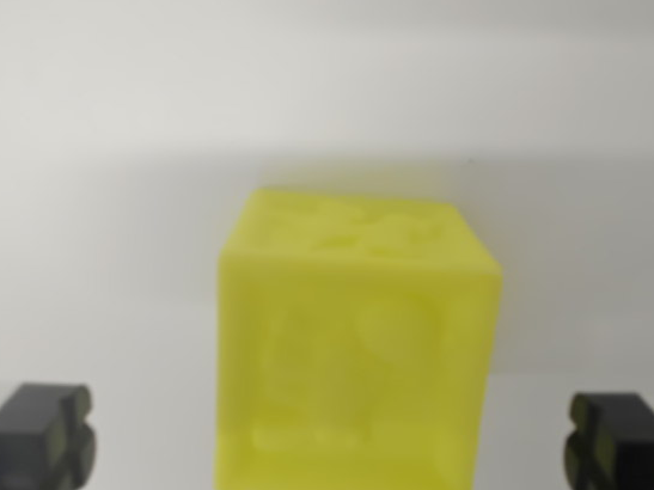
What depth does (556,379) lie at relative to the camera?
17.8cm

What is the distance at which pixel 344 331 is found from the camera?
121 millimetres

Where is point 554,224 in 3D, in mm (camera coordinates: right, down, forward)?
(62, -6, 165)

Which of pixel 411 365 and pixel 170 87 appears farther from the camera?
pixel 170 87

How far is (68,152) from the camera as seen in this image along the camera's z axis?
0.161 metres

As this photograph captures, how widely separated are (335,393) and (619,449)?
0.177 feet

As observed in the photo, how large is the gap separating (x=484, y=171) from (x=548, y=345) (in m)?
0.055

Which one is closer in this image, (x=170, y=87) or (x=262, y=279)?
(x=262, y=279)

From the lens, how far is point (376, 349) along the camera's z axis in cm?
12.2

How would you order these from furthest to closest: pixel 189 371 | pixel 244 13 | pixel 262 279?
pixel 189 371
pixel 244 13
pixel 262 279

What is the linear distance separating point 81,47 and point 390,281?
0.328ft

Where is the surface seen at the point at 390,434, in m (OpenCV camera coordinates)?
(0.013, 0.040, 0.127)

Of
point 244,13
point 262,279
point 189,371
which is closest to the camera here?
point 262,279

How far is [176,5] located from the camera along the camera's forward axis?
151 millimetres

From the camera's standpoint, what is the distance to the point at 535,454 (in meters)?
0.184

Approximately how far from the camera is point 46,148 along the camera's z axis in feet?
0.529

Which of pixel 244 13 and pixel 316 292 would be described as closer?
pixel 316 292

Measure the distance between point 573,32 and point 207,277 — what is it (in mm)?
115

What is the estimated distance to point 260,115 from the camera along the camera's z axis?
15.8 cm

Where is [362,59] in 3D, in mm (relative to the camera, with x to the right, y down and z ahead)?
(9, -47, 154)

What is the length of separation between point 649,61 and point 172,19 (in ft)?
0.395

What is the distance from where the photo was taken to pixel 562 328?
0.568ft
